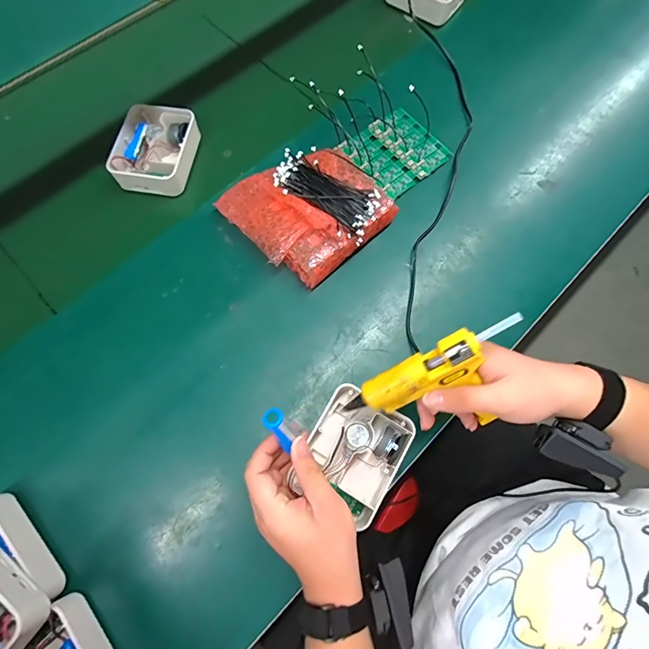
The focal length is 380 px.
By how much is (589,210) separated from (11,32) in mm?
982

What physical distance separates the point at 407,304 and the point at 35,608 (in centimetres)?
49.0

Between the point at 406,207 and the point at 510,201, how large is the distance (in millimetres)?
154

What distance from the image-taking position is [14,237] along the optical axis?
53.6cm

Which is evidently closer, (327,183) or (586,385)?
(586,385)

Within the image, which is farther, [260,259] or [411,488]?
[411,488]

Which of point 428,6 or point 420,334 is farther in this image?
point 428,6

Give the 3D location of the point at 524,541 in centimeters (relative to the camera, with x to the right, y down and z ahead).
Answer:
(19.8, 21.4, 37.5)

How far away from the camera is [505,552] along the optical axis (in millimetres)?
379

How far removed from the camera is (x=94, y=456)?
447 mm

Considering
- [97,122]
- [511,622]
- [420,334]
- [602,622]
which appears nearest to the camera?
[602,622]

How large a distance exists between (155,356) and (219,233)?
188 mm

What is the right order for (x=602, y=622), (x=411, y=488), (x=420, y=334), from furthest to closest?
(x=411, y=488) > (x=420, y=334) > (x=602, y=622)

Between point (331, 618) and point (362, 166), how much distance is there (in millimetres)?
541

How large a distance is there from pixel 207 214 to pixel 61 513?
1.342 ft

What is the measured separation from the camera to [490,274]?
52.4cm

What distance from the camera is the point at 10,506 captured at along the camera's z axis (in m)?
0.399

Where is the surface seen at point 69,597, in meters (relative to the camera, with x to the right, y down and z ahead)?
(-0.253, 0.271, 0.377)

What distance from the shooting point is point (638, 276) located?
1.340 m

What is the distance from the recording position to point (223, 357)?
48.2 cm

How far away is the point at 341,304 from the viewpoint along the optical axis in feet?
1.663

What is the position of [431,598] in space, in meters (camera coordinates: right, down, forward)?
(0.115, 0.295, 0.408)

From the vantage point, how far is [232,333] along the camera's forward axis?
49.1cm
